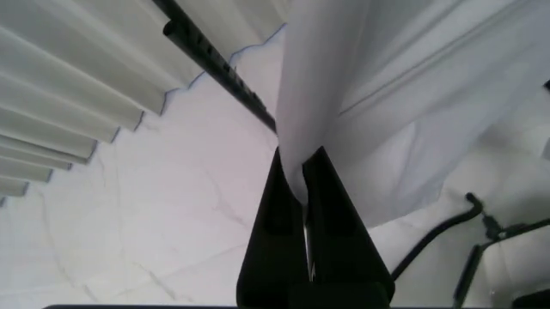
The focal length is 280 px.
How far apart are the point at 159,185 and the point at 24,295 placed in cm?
90.5

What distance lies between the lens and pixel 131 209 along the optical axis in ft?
4.18

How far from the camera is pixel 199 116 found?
4.226 feet

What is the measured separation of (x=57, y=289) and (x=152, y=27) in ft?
4.16

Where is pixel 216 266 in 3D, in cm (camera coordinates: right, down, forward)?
(-21.0, 41.3, 103.8)

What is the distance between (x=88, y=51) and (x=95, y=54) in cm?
2.9

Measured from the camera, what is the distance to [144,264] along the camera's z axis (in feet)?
3.81

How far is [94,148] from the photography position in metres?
1.49

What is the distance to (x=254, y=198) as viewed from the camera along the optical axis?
106.4cm

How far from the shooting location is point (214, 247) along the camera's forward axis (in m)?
1.07

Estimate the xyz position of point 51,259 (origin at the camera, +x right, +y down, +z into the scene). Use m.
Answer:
(-1.106, 0.518, 1.375)

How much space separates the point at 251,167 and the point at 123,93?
0.66 metres

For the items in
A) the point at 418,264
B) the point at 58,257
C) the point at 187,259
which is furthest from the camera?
the point at 58,257

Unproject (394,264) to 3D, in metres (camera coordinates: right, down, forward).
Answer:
(0.361, 0.327, 0.833)

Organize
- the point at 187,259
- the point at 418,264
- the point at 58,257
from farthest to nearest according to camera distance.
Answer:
1. the point at 58,257
2. the point at 187,259
3. the point at 418,264

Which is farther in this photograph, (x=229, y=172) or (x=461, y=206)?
(x=229, y=172)

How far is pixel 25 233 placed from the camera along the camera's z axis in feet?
4.94

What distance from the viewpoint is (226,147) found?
1.18 m

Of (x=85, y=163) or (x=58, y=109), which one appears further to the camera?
(x=85, y=163)

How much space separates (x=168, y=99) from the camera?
1401 millimetres

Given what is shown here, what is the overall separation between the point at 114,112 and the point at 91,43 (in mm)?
336

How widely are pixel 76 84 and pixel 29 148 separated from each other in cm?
46.2

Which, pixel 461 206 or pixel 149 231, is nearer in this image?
pixel 461 206
